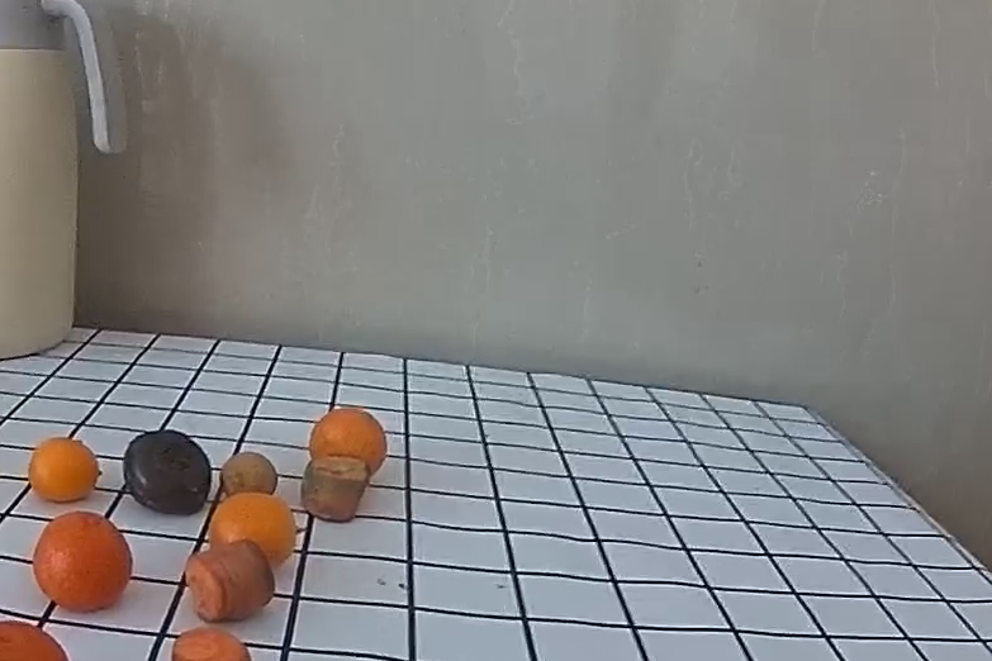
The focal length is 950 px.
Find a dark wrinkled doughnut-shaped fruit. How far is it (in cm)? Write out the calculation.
Location: (169, 472)
Edges: (124, 471), (212, 471)
Size in pixels = 212 − 124 = 88 px
Real size ≈ 4.1 cm
Depth = focal length × real size ÷ size in pixels = 950 × 4.1 ÷ 88 = 44.3 cm
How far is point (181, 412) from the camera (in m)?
0.573
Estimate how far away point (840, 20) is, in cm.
63.1
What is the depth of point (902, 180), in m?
0.674
